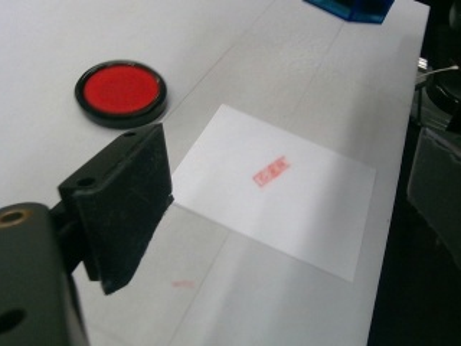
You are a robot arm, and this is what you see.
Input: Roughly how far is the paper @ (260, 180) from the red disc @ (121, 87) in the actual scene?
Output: Roughly 13.6 centimetres in a straight line.
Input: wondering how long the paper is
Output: Probably 14.5 centimetres.
